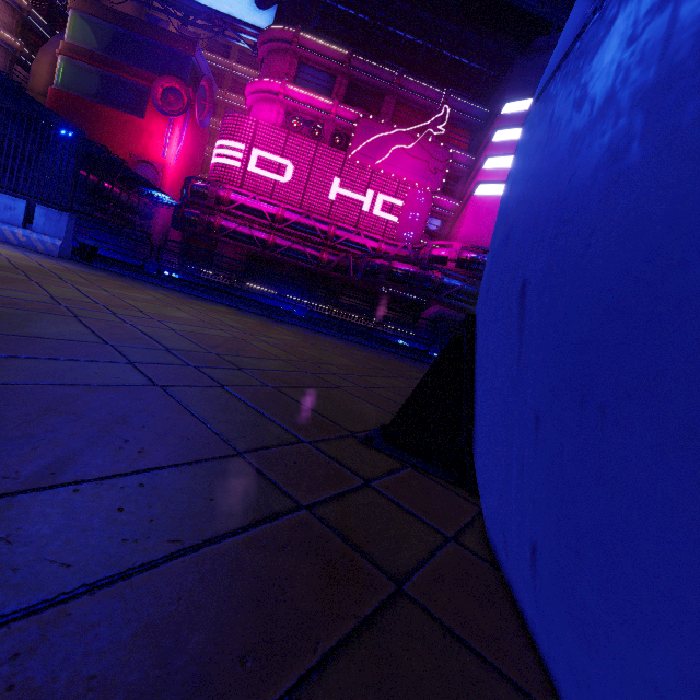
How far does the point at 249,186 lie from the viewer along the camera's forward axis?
3300cm

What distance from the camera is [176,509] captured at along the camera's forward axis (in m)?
1.14

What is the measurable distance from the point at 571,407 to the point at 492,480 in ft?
2.14

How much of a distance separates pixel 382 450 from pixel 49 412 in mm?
1656

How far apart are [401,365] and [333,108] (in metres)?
35.3

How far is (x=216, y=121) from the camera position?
58.3 metres

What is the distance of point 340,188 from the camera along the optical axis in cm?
3391

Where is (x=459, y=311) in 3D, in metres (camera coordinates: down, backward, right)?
(-3.66, -32.97, 10.35)

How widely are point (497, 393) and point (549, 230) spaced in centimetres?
57

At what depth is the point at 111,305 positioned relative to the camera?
13.8 ft

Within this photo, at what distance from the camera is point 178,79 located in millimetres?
37750

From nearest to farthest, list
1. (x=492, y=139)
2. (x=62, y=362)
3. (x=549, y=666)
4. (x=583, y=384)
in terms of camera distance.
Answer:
(x=583, y=384) → (x=549, y=666) → (x=62, y=362) → (x=492, y=139)

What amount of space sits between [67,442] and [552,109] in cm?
203

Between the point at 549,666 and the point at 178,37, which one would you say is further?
the point at 178,37

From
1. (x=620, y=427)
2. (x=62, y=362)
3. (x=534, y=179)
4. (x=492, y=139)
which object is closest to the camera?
(x=620, y=427)

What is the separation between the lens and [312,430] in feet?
7.13

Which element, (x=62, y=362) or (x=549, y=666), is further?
(x=62, y=362)

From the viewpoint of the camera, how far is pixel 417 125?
35.8 meters

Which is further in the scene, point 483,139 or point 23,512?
point 483,139

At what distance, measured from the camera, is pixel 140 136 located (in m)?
39.5

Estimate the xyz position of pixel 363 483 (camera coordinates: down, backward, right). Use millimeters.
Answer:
(646, -1688, 66)

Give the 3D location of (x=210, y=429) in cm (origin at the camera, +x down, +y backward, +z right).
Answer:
(40, -177, -71)

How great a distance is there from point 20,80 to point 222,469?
69.7 m
